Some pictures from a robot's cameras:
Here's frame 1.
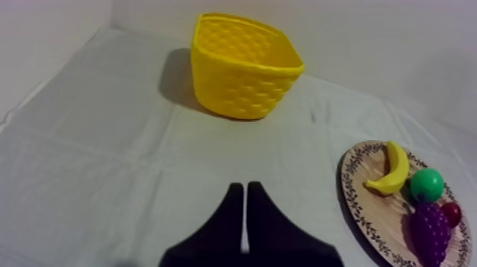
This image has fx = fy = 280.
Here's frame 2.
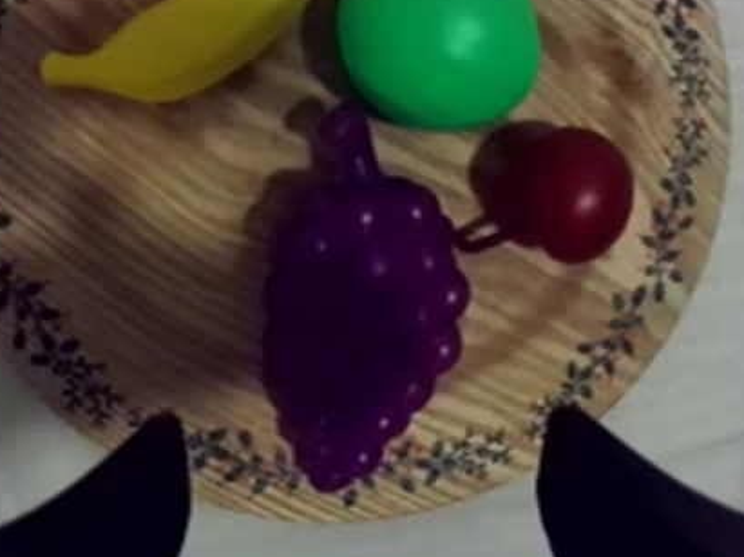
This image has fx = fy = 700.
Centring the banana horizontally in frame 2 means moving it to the right.
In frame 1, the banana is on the right.
